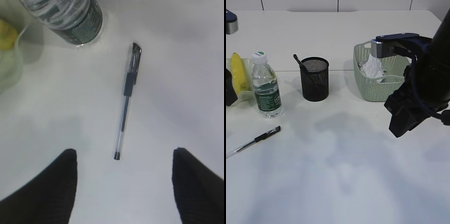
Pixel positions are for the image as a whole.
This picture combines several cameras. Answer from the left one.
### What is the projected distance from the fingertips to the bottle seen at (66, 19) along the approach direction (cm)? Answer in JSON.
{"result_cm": 12.6}

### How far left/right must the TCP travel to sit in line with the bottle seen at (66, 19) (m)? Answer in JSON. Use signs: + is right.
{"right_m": -0.053}

